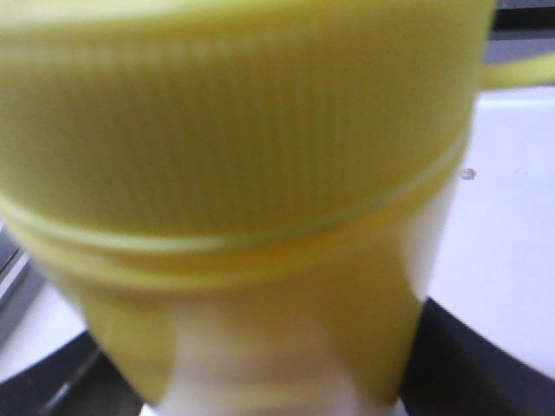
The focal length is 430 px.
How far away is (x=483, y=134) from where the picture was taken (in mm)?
272

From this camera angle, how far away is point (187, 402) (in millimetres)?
66

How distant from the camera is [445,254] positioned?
21.5 cm

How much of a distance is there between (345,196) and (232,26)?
0.109 ft

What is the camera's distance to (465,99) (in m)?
0.174

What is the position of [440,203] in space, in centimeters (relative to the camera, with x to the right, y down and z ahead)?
(6.6, 0.2, 17.0)

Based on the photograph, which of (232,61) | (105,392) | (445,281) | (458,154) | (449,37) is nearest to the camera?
(232,61)

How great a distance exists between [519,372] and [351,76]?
5.0 centimetres

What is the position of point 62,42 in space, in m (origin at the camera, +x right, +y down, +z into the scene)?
(-0.022, -0.016, 0.044)

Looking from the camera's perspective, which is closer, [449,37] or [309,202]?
[309,202]

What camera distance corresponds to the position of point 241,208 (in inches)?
2.38

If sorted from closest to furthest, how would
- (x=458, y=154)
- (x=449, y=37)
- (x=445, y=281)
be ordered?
(x=449, y=37) → (x=445, y=281) → (x=458, y=154)

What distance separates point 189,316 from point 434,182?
7.9 cm

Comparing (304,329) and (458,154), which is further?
(458,154)

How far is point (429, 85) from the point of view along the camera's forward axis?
0.079 m

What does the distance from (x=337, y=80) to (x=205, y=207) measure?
0.080ft

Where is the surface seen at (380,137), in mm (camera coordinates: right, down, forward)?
(16, -9, 66)

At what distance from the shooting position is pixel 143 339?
0.059 metres

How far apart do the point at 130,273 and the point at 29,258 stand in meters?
0.201

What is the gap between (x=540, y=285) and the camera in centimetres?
19.7

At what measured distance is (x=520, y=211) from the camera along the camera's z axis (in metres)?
0.227

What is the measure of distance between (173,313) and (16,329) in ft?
0.659

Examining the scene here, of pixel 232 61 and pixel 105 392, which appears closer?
pixel 232 61
